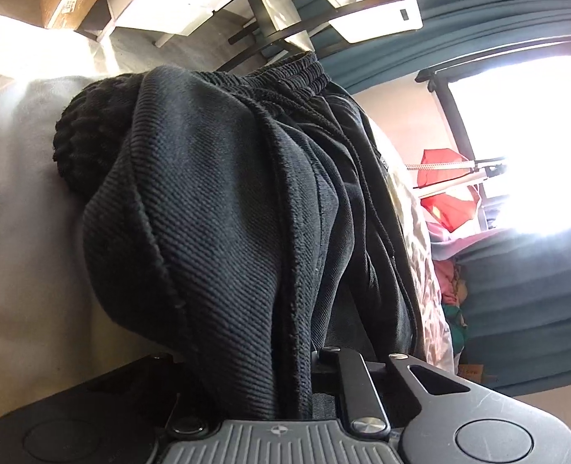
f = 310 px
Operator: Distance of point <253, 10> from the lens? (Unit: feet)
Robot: 3.6ft
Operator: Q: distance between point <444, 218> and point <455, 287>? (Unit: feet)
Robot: 1.5ft
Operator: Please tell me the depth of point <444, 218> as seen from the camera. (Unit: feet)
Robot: 4.5ft
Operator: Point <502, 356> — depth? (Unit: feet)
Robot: 5.3ft
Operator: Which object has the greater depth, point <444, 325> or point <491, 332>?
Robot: point <491, 332>
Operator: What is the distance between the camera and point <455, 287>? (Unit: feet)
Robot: 5.0ft
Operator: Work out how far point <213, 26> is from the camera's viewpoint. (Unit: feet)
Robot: 4.7ft
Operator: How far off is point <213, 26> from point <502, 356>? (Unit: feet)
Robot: 9.1ft
